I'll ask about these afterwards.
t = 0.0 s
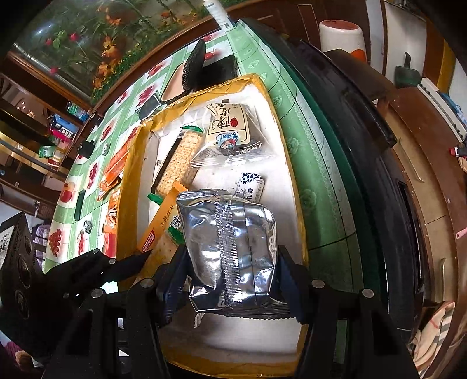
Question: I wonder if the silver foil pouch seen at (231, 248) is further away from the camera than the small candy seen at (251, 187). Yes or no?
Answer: No

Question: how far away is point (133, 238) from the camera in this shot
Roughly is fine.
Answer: Maybe 19 centimeters.

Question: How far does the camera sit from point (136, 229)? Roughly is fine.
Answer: 20 centimeters or so.

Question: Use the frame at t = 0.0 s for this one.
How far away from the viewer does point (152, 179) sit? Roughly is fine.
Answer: Roughly 24 centimeters.

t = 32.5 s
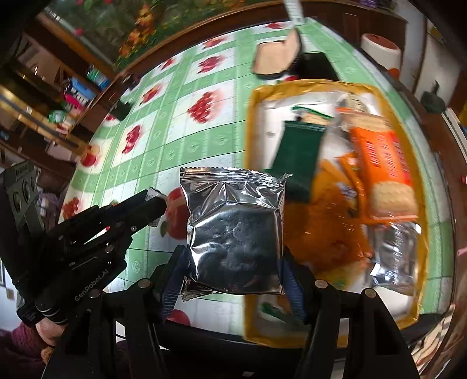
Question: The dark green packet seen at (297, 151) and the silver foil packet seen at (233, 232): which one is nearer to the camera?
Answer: That would be the silver foil packet.

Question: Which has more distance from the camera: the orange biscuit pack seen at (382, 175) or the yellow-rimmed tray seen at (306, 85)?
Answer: The yellow-rimmed tray is the farther one.

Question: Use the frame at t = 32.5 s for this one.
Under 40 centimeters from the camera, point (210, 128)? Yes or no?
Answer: Yes

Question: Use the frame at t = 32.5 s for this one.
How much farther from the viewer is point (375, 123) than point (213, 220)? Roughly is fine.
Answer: Estimated 2 centimeters.

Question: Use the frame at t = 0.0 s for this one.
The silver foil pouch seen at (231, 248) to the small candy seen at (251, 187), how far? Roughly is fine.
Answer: About 7 centimeters apart.

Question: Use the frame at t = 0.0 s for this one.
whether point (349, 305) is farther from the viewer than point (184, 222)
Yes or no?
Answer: No

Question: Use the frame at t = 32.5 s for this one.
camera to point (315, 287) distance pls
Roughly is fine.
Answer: It's about 7 centimeters away.

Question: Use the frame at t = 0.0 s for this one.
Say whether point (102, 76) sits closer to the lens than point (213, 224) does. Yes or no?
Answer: No

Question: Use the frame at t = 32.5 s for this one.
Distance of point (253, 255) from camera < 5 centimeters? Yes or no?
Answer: No

